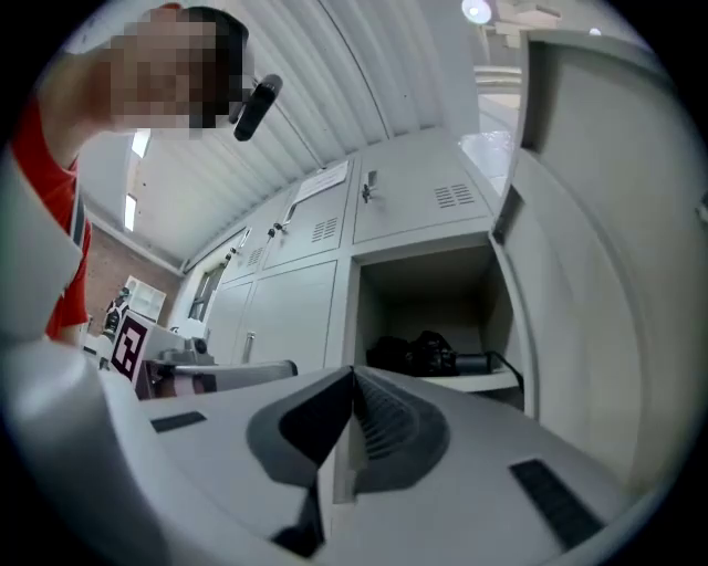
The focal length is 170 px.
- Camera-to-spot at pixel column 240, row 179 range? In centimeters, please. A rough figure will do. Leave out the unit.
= 160
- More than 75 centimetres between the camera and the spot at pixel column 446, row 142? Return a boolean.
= false
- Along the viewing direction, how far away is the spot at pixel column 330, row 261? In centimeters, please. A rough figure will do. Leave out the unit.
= 33
